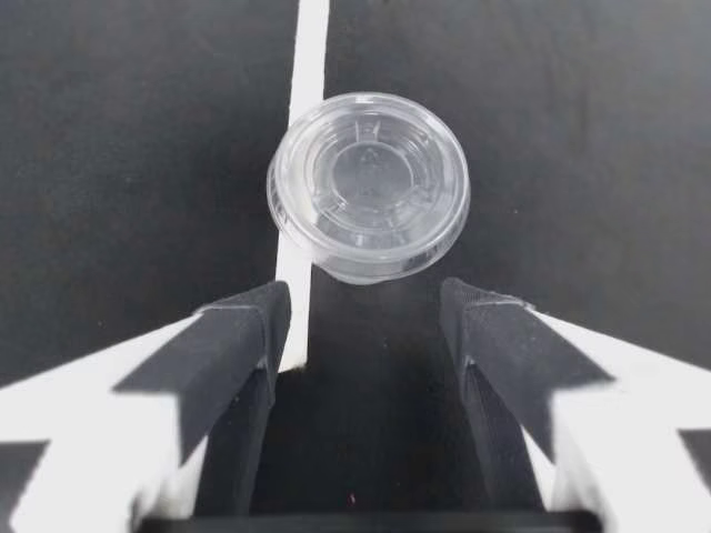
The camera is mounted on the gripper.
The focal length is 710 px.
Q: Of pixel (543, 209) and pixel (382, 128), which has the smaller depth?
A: pixel (382, 128)
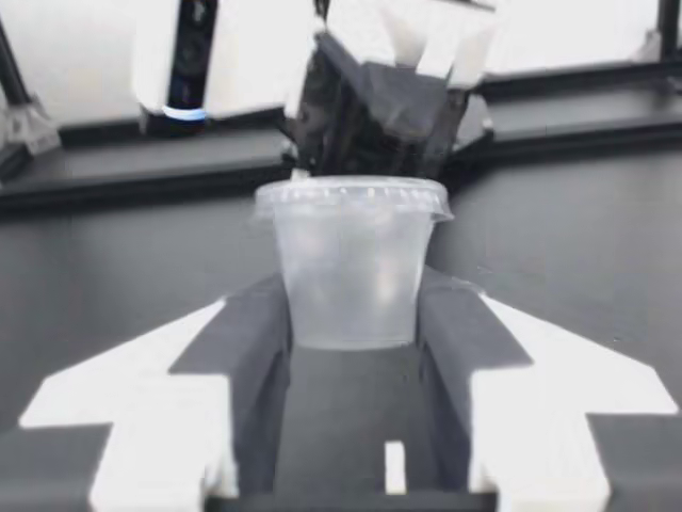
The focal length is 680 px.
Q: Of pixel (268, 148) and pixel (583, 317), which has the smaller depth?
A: pixel (583, 317)
